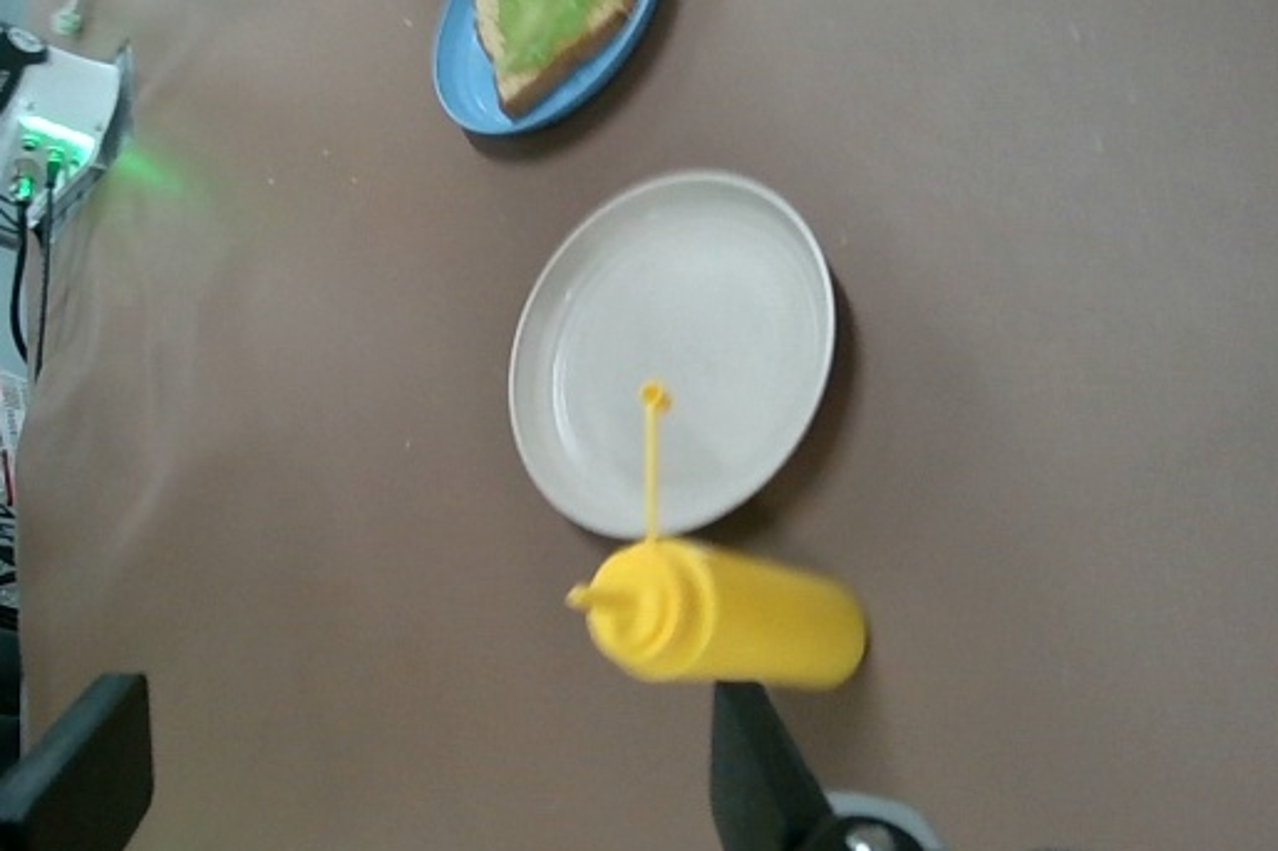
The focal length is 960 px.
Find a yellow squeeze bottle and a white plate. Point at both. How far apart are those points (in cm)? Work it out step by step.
Yellow squeeze bottle: at (676, 606), depth ≈ 30.8 cm
White plate: at (691, 284), depth ≈ 52.1 cm
Offset in the image plane ≈ 12.7 cm
Depth offset = 52.1 − 30.8 = 21.3 cm
Total distance = √(offset in the image plane² + depth offset²) = √(12.7² + 21.3²) = 24.8 cm
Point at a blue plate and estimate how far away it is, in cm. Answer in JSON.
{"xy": [465, 80], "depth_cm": 69.5}
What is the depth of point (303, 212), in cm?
81.4
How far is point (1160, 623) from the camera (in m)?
0.344
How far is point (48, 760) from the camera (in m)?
0.122
